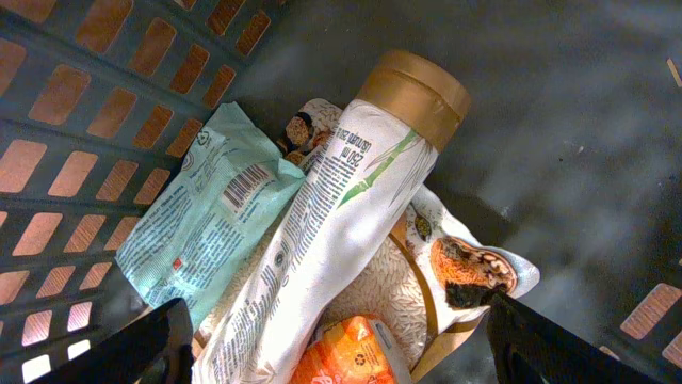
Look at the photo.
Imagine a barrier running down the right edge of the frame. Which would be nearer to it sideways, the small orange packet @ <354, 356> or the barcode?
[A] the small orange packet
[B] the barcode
[A]
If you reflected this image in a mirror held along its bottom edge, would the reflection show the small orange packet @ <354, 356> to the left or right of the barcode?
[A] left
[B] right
[B]
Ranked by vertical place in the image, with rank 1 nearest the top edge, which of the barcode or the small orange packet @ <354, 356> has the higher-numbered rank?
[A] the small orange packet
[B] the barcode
[A]
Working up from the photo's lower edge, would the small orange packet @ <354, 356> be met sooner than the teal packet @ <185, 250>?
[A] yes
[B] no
[A]
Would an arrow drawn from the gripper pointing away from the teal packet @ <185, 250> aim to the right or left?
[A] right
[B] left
[A]
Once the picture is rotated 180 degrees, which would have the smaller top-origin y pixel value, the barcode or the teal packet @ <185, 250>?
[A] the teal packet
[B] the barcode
[A]
